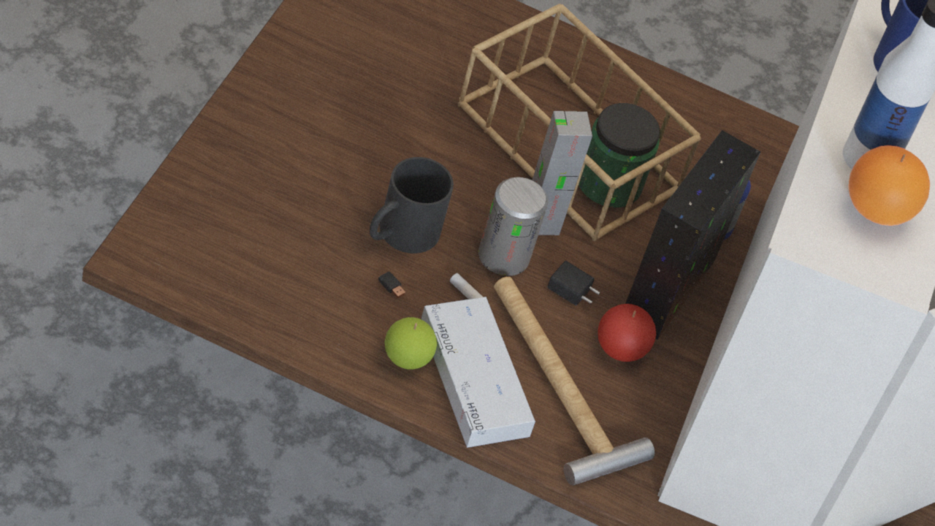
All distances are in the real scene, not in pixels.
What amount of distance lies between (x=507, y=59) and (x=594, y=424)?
0.62m

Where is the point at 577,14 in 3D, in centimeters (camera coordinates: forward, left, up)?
(410.6, -19.6, 44.3)

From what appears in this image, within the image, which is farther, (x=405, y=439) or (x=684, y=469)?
(x=405, y=439)

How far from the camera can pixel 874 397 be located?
2465 millimetres

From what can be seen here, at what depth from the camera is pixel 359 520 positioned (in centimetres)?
336.2

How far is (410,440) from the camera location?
136.49 inches

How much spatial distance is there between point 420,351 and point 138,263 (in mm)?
366

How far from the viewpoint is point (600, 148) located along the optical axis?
2.93 m

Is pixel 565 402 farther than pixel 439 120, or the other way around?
pixel 439 120

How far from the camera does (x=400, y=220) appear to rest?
112.24 inches

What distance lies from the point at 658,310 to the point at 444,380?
285mm

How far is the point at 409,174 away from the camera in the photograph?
288.6 centimetres

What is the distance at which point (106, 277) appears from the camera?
278.3 cm

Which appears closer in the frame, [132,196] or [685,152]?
[685,152]

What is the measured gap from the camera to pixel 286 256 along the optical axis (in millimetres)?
2852

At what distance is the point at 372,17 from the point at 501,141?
0.890 ft

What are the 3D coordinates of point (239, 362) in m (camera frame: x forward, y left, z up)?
(3.499, 0.347, -0.151)
